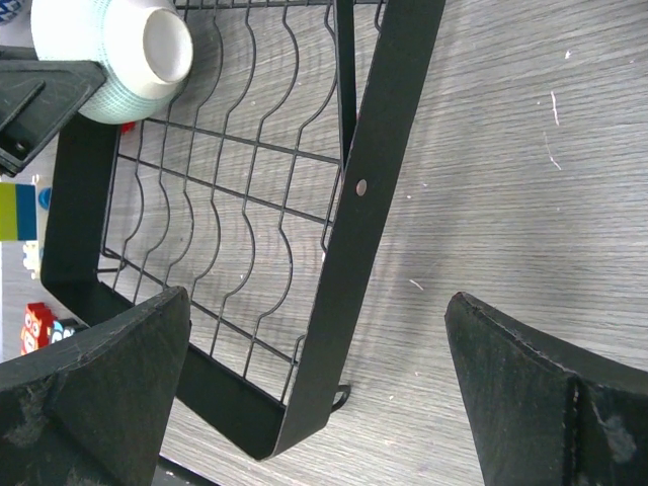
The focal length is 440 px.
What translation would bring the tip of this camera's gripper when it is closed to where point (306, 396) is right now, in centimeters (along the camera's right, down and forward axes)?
(-0.7, 6.0, 7.9)

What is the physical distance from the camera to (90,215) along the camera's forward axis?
391 mm

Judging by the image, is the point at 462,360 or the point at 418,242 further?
the point at 418,242

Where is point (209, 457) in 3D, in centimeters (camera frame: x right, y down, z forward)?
(-9.6, 17.8, 36.0)

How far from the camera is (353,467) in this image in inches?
10.86

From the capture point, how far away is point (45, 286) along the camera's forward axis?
0.375 metres

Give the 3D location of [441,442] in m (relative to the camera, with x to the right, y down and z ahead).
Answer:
(0.066, 0.112, 0.241)

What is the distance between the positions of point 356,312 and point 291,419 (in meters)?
0.066

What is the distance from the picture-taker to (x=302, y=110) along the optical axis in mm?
297

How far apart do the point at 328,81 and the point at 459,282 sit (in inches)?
6.00

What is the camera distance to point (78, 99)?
280 millimetres

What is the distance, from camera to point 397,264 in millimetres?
257

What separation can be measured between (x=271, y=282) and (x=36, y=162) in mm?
428

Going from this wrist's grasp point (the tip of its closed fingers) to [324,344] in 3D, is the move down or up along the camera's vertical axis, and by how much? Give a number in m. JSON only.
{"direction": "down", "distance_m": 0.033}

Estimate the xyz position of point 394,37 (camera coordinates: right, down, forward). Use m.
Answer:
(0.031, -0.091, 0.194)

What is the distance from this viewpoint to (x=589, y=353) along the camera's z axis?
0.302 ft

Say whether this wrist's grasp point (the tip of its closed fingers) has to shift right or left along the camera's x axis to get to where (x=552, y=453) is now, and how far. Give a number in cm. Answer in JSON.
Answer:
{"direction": "right", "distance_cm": 4.5}

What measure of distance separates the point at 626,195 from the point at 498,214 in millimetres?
55

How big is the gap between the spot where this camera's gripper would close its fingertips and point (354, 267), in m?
0.081

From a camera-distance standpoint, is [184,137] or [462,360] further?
[184,137]

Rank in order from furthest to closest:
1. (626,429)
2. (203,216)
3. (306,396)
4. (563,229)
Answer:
(203,216), (306,396), (563,229), (626,429)

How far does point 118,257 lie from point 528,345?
403mm

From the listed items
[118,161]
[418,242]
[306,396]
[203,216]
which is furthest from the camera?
[118,161]

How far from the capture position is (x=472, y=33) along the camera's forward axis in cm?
23.0

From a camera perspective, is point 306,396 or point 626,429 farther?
point 306,396

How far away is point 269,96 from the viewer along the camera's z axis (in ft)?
1.033

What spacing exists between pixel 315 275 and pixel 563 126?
0.166 meters
